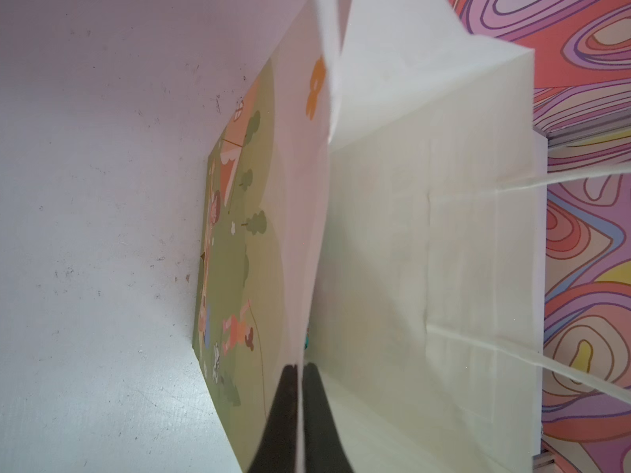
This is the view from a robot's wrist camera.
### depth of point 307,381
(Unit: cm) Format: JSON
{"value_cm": 8.3}

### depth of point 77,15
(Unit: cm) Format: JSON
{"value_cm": 24.8}

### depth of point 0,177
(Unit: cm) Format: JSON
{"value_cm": 21.8}

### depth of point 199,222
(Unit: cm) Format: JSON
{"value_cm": 30.2}

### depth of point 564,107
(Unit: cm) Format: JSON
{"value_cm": 66.4}

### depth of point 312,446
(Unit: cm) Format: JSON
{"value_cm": 6.3}

